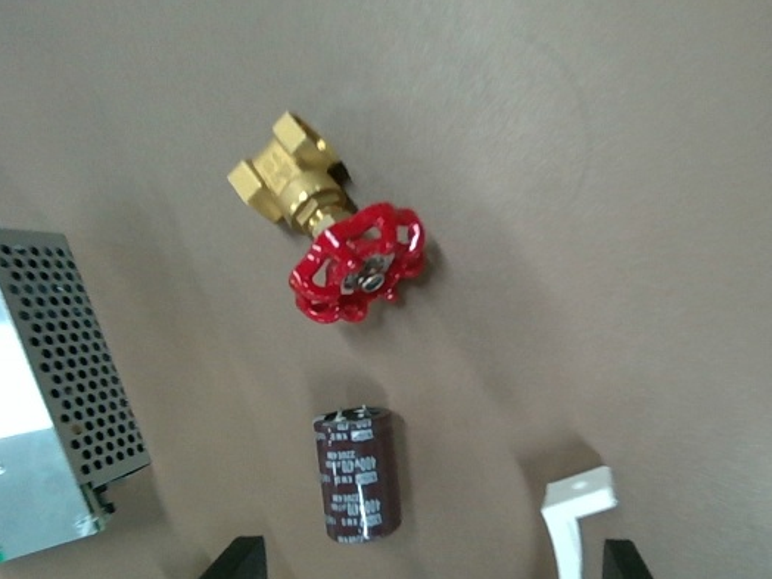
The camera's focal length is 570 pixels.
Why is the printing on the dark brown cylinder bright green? The printing on the brown cylinder is actually white or pale, not green.
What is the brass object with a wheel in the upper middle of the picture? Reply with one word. Valve
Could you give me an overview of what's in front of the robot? Several hardware parts lie spread out on a plain beige-grey surface. There is a brass valve with a red handwheel, a dark brown cylinder with pale printing, a perforated metal case at the left edge, and a white angled piece at the lower right. Two dark gripper tips show along the bottom edge.
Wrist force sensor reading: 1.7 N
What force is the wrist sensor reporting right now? 1.7 N
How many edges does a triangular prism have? Nine edges
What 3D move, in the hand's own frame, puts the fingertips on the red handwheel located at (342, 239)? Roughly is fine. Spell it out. Left thirty millimetres, up ninety-six millimetres and forward twenty-two millimetres.
